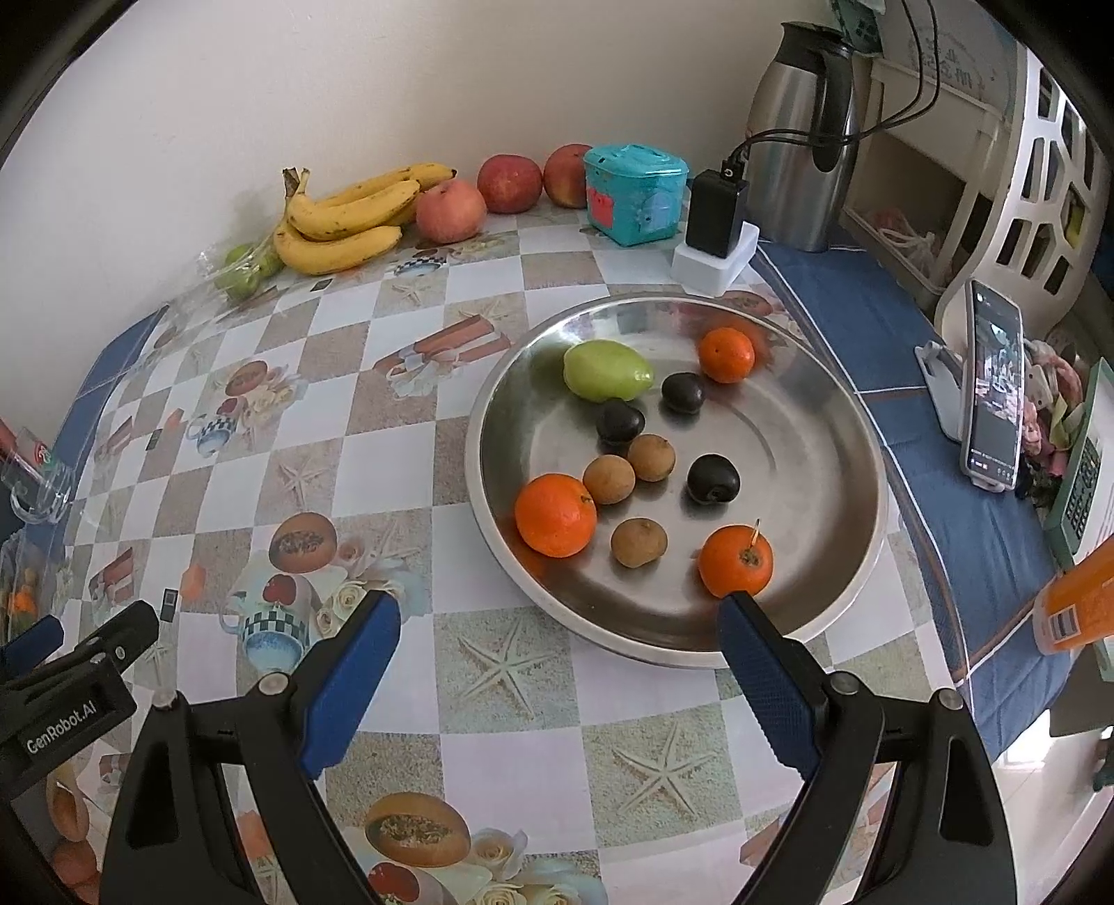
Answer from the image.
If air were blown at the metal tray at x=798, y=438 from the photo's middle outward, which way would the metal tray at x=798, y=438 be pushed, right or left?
right
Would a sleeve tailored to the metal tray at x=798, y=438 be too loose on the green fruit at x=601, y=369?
yes
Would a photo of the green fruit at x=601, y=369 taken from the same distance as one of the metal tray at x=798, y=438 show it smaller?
yes
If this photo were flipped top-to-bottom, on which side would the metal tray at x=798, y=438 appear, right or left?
right
